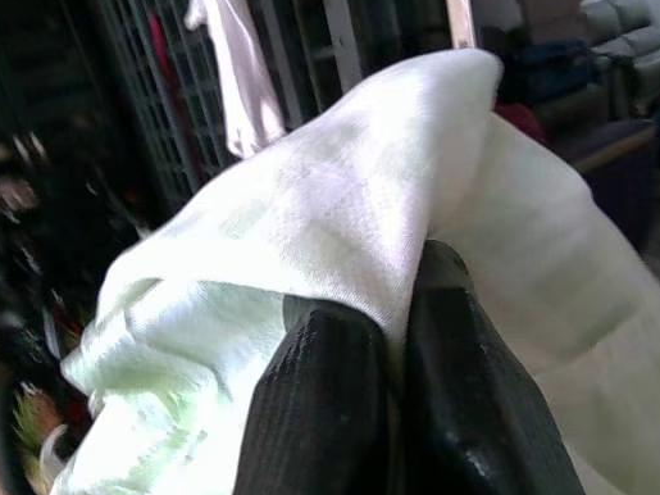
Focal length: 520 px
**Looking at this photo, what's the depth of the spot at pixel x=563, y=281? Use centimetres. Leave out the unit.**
11.5

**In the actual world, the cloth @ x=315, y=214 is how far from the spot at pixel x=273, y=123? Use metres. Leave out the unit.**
1.023

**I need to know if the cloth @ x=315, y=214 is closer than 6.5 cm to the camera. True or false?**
false

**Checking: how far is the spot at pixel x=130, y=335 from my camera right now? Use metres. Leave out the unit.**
0.112

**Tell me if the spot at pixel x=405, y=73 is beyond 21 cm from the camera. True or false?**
false

